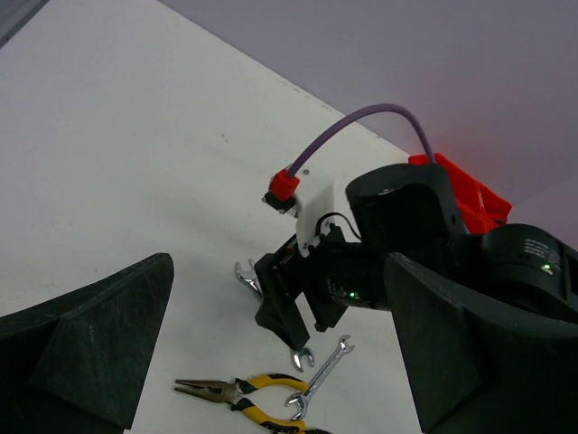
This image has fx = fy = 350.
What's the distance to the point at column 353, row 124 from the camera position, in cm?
80.0 cm
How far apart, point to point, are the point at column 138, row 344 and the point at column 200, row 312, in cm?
32.3 cm
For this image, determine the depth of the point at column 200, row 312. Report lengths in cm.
42.8 cm
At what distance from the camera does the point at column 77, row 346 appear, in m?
0.085 m
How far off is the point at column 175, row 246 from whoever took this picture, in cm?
44.7 cm
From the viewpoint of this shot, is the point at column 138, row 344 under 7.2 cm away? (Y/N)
N
